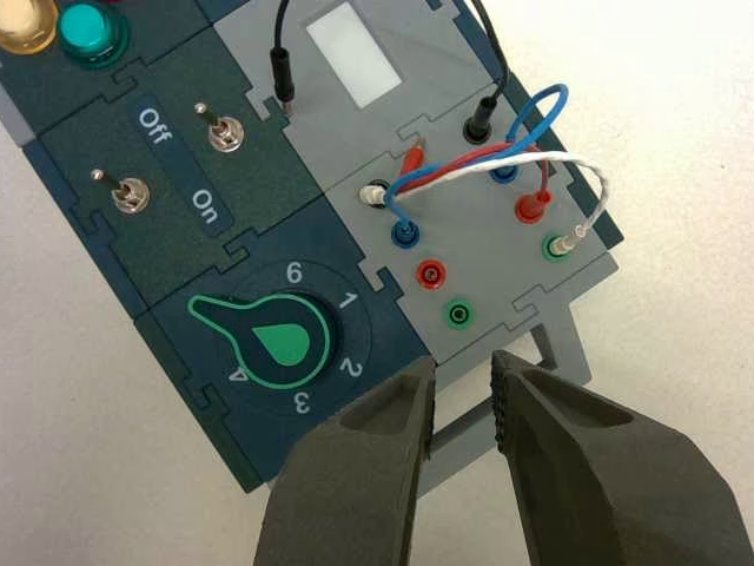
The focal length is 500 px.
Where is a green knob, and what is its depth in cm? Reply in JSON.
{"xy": [275, 336], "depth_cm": 21.6}
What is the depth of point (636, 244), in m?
0.33
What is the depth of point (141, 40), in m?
0.24
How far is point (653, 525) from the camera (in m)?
0.07
